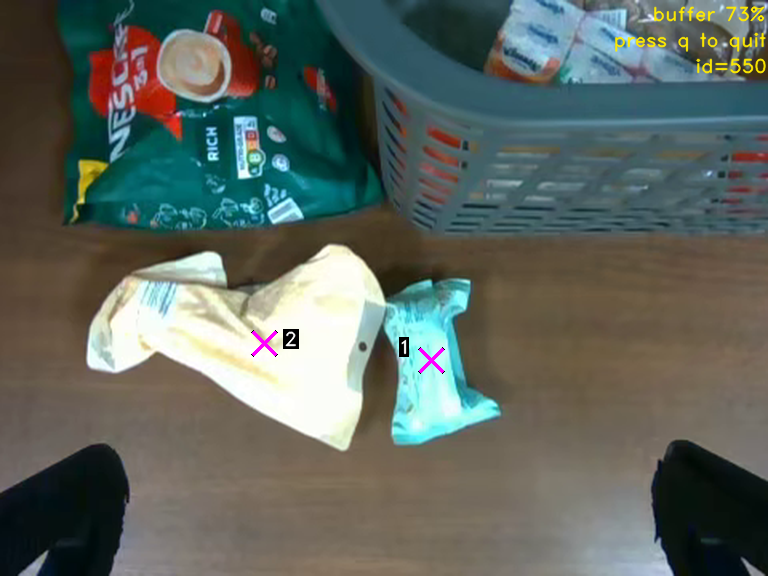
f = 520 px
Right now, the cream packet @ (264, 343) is 305 mm from the gripper tips.
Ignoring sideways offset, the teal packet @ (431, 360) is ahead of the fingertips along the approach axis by 245 mm.
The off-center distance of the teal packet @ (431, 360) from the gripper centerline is 16 mm to the right.
